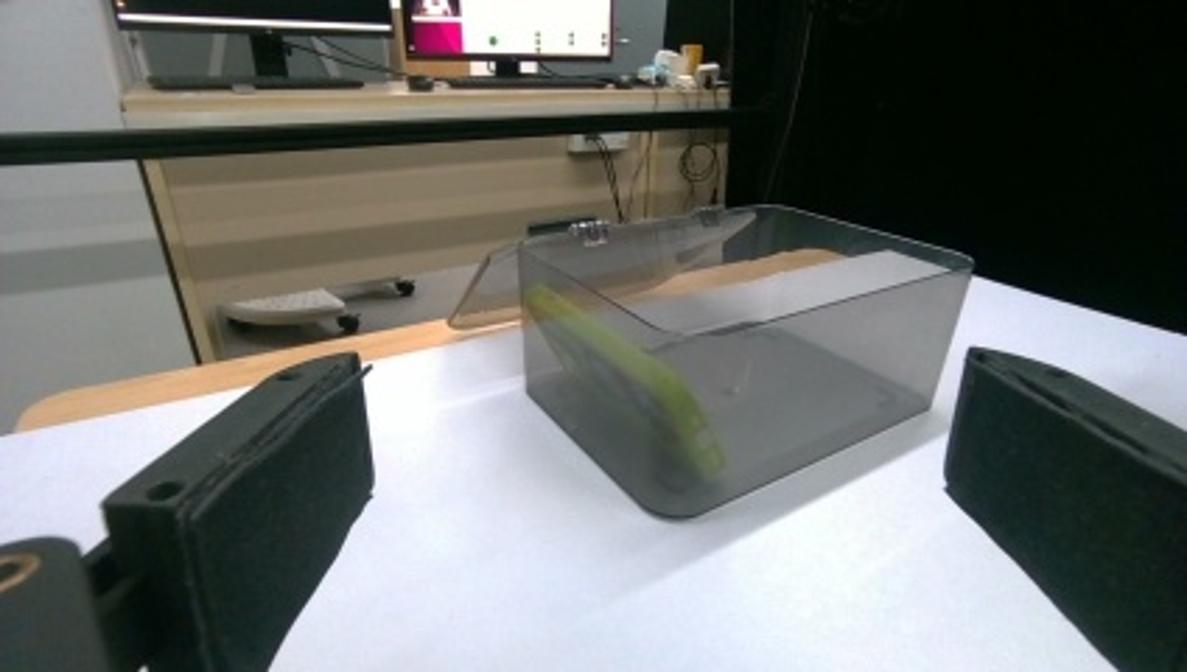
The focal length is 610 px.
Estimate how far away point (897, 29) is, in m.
1.42
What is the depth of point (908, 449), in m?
0.35
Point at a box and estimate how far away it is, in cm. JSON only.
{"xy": [751, 357], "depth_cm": 26.8}
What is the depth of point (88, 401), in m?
0.42
